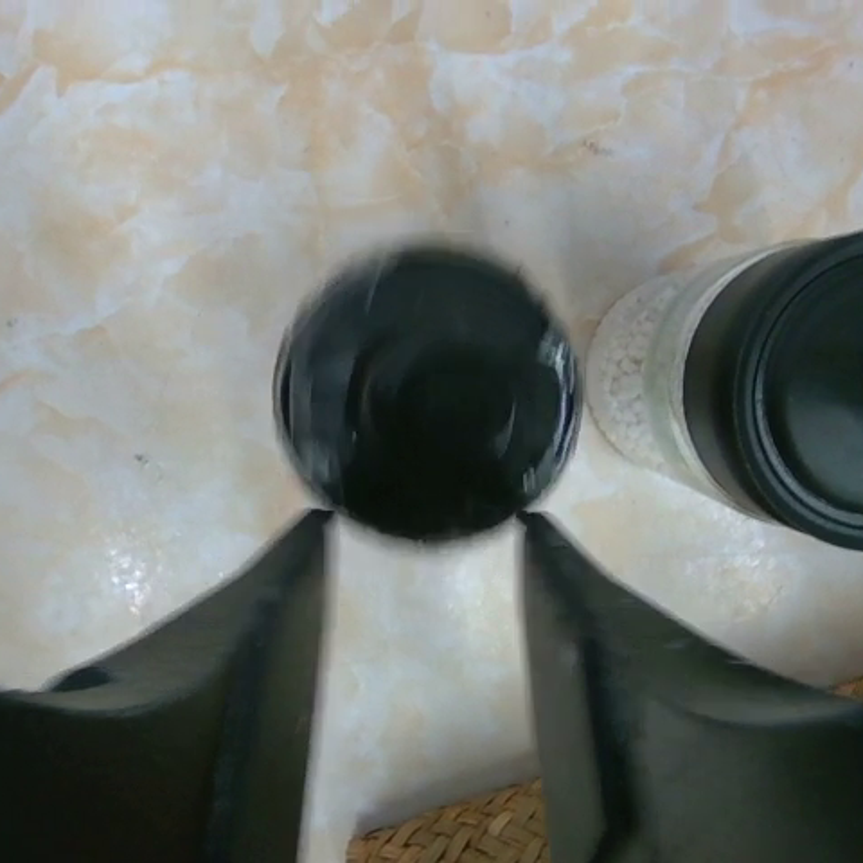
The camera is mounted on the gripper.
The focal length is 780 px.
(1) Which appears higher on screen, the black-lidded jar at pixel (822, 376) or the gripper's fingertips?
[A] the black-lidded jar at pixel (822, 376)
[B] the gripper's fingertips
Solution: A
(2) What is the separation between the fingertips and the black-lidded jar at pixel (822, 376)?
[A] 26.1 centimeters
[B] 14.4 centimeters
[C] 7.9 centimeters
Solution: C
